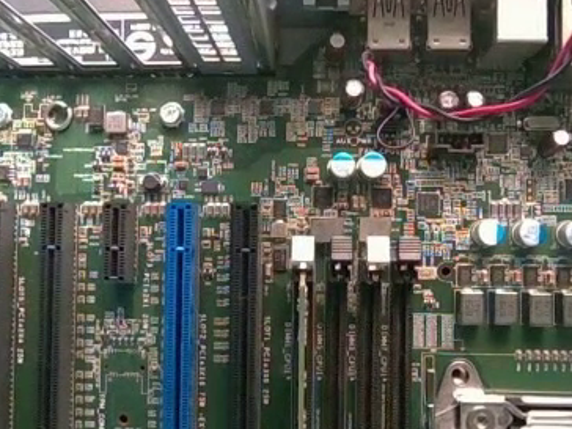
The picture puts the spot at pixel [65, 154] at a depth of 21 cm.
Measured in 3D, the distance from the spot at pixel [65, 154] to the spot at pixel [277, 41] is 8 cm.
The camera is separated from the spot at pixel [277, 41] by 20 cm.
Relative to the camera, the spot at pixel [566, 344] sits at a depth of 19 cm.
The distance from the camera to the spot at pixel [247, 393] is 19 cm.
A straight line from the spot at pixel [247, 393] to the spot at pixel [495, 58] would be 13 cm long.
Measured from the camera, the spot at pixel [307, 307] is 19 cm away.
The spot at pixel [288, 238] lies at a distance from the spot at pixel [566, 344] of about 9 cm.
